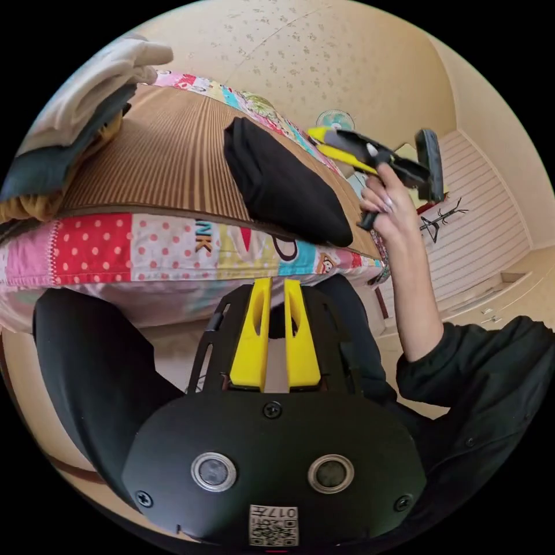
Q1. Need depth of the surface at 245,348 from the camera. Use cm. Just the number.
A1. 7.3

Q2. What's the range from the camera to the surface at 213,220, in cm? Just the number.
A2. 25.3

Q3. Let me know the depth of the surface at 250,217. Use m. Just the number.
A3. 0.307

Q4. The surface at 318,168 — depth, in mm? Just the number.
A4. 865

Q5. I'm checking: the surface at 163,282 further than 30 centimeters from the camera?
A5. no

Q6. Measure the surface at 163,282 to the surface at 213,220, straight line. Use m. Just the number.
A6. 0.131

